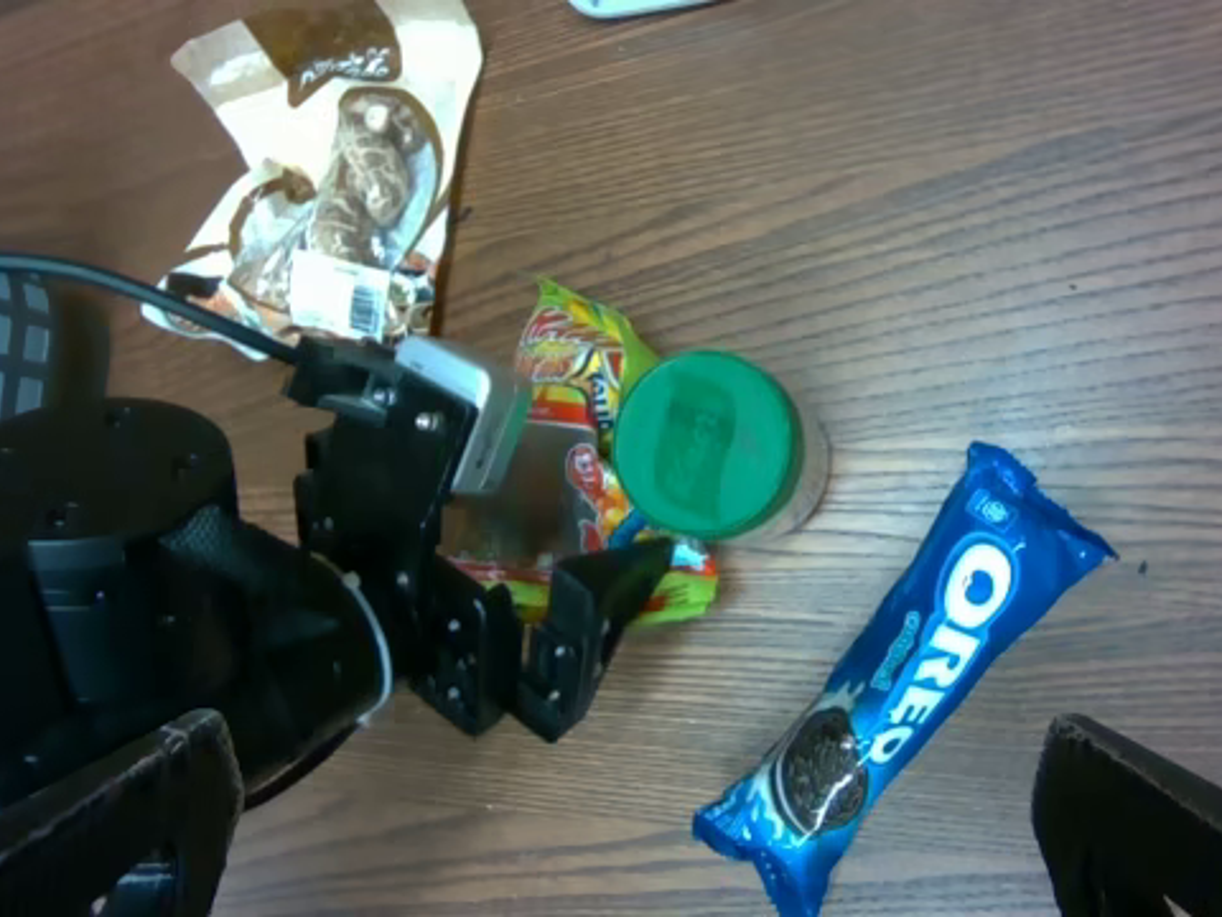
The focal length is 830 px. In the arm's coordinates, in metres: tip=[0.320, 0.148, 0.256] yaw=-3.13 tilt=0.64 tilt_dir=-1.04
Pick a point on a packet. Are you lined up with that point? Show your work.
Packet: pixel (1004, 556)
Spot straight below the gripper: (857, 609)
Error right in the image ≈ 0.055 m
Error up in the image ≈ 0.021 m
Image right, in the arm's axes = (cos(yaw), sin(yaw)) = (cos(-3.13), sin(-3.13)) = (-1.000, -0.012)
Image up, in the arm's axes = (-sin(yaw), cos(yaw)) = (0.012, -1.000)
Move = error right * image right + error up * image up = 0.055 * (-1.000, -0.012) + 0.021 * (0.012, -1.000) = (-0.055, -0.022) m
Goal = tip + move = (0.320, 0.148) + (-0.055, -0.022) = (0.265, 0.126) m
Distance to move = sqrt((-0.055)^2 + (-0.022)^2) = 0.059 m
Lined up (within 0.02 m)? 0.059 >= 0.02, so no
